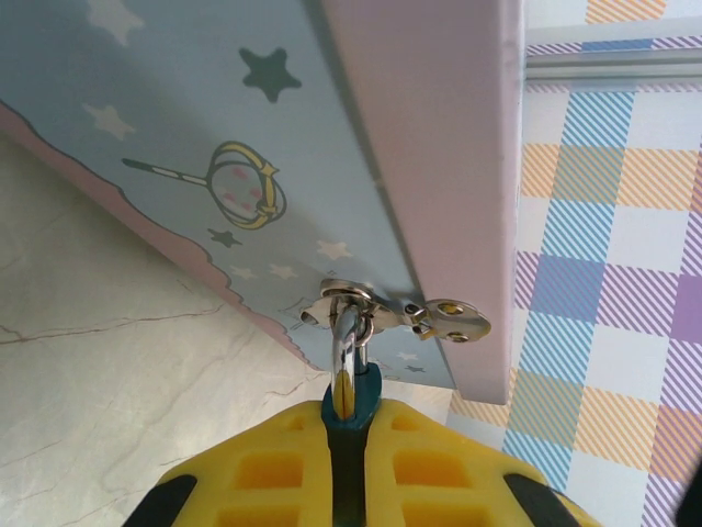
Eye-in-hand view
range to pixel x=252, y=272 ... 4.0 inches
the hasp near x=362, y=296 distance from viewpoint ... 3.5 inches
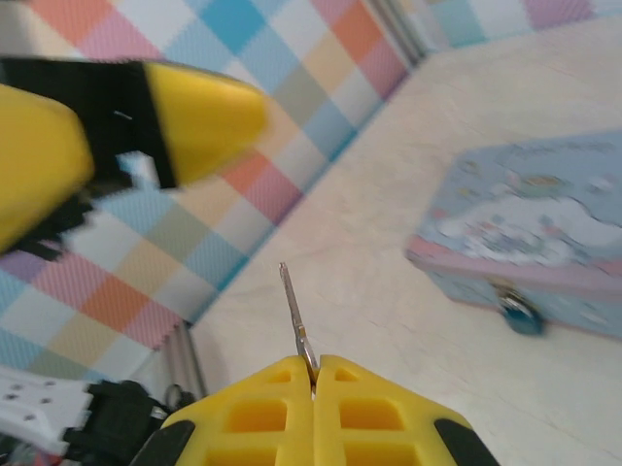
range to the tin near x=544, y=214 ... 10.4 inches
the tiny padlock near x=520, y=316 distance from viewpoint ... 11.1 inches
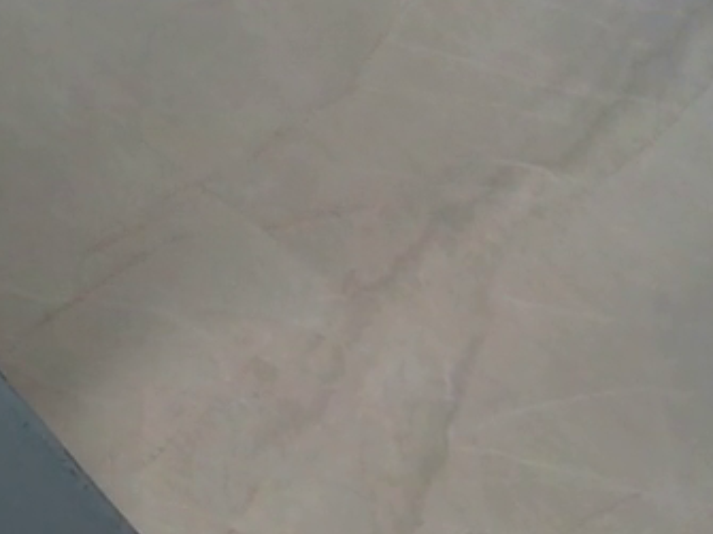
range to pixel x=135, y=224 ... 7.0 inches
pixel x=603, y=518 distance from viewpoint ... 8.4 inches
